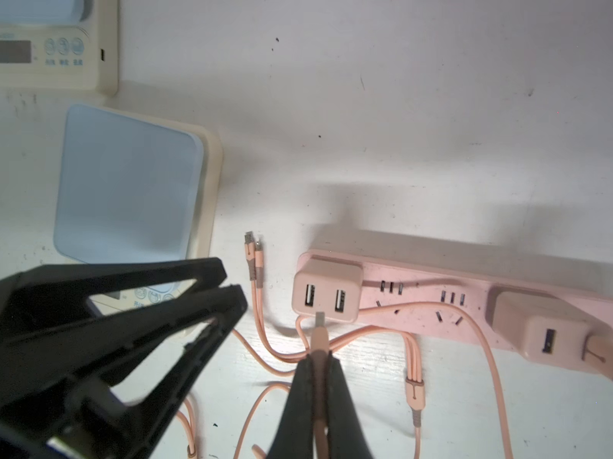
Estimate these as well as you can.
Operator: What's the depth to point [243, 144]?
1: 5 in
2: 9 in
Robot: 2
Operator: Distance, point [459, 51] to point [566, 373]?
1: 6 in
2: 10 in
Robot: 2
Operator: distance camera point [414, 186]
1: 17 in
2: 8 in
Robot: 2
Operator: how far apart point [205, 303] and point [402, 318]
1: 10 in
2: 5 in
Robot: 2
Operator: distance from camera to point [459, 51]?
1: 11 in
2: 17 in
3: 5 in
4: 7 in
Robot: 4
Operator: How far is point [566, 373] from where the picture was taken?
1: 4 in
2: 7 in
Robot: 2
